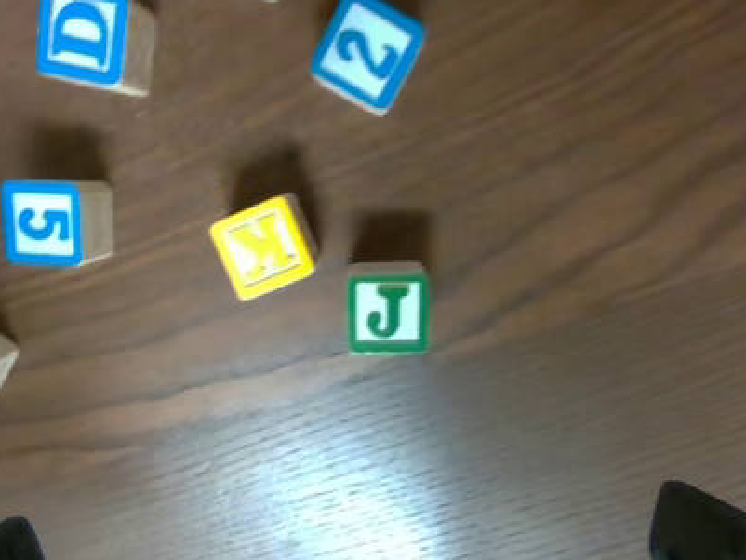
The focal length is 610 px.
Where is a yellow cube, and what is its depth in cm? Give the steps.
Location: (265, 242)
Endpoints: (224, 266), (307, 229)
Size in pixels = √((307 − 224)² + (266 − 229)²) = 91 px
Real size ≈ 3.3 cm
Distance = focal length × real size / size in pixels = 610 × 3.3 / 91 = 22.1 cm
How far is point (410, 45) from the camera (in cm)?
19.6
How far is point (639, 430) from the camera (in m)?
0.257
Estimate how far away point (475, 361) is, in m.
0.254
